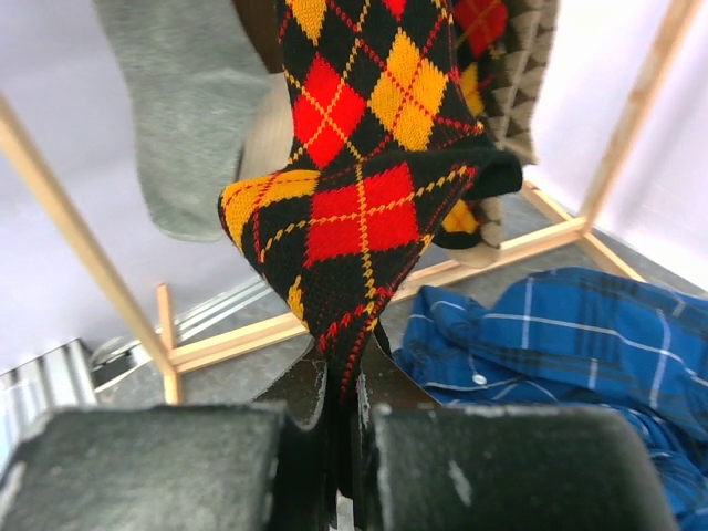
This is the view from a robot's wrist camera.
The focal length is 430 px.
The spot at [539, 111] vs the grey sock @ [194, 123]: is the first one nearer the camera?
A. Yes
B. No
B
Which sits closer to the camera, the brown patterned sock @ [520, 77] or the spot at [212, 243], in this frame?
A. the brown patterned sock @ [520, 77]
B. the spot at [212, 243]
A
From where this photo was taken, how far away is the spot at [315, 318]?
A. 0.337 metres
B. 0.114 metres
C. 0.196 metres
B
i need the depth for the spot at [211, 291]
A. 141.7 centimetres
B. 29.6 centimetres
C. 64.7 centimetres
C
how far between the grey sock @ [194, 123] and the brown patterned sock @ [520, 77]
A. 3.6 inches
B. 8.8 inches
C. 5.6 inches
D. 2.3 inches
B
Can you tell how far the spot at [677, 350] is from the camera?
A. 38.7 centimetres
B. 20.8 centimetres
A
